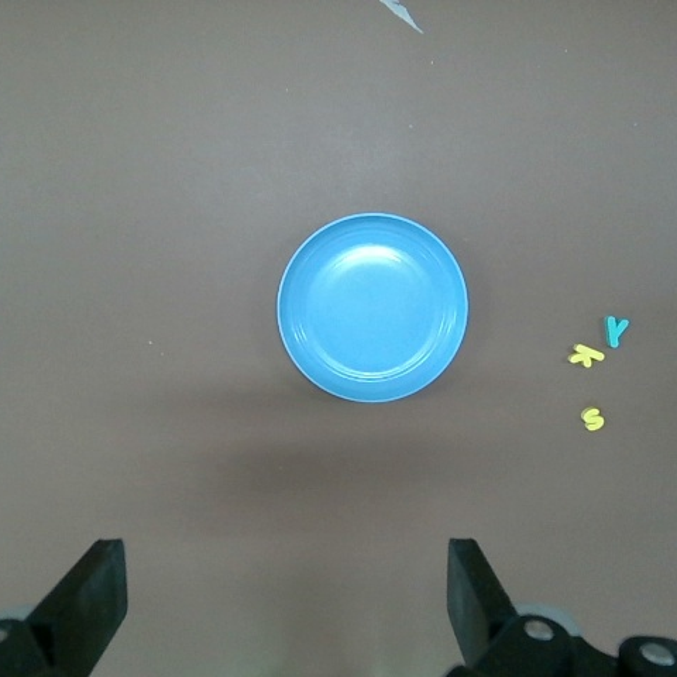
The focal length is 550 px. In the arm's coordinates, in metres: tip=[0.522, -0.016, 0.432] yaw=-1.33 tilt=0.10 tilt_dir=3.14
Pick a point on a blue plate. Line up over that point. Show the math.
Blue plate: at (374, 308)
Where the gripper would land: (323, 327)
Gap right in the picture ≈ 0.054 m
Gap up in the picture ≈ 0.020 m
Picture right, in the arm's axes = (cos(yaw), sin(yaw)) = (cos(-1.33), sin(-1.33)) = (0.238, -0.971)
Picture up, in the arm's axes = (-sin(yaw), cos(yaw)) = (0.971, 0.238)
Move = gap right × picture right + gap up × picture up = 0.054 × (0.238, -0.971) + 0.020 × (0.971, 0.238) = (0.032, -0.048) m
Goal = tip + move = (0.522, -0.016) + (0.032, -0.048) = (0.554, -0.064) m
Length of the move = √(0.032² + (-0.048)²) = 0.058 m
Lined up before the move (within 0.02 m)? 0.058 ≥ 0.02, so no
